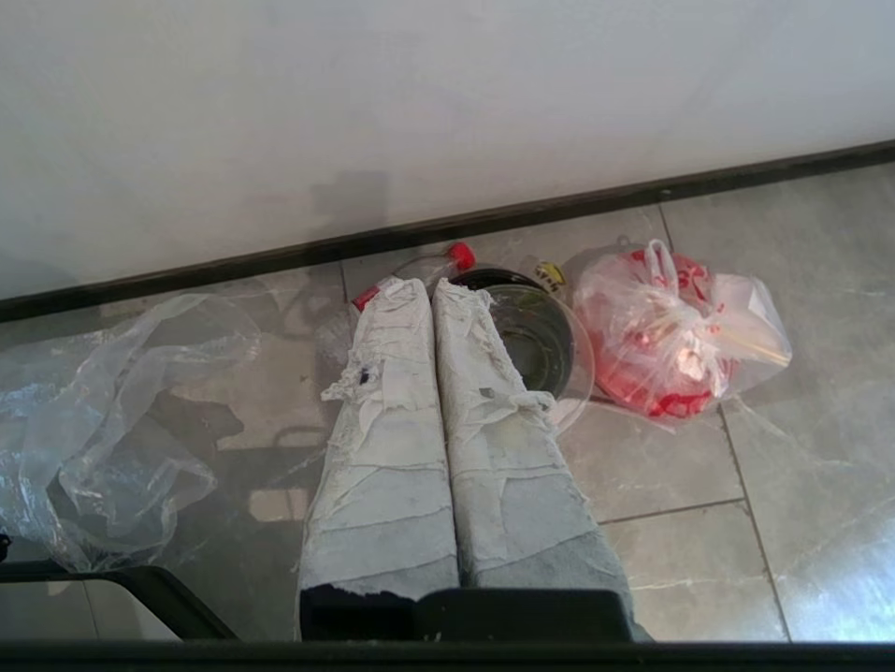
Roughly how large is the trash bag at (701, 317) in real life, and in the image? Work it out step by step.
Actual size ≈ 18.9 cm
Endpoints: (594, 354), (770, 295)
Apparent size = √((770 − 594)² + (354 − 295)²) = 186 px
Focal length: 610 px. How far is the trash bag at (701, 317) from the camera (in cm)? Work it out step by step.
Depth = focal length × actual size / apparent size = 610 × 18.9 / 186 = 62.0 cm
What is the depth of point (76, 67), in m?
0.399
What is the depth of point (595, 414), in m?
0.694
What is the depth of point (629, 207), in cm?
75.8
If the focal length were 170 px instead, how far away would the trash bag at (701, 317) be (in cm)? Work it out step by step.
Depth = focal length × actual size / apparent size = 170 × 18.9 / 186 = 17.3 cm
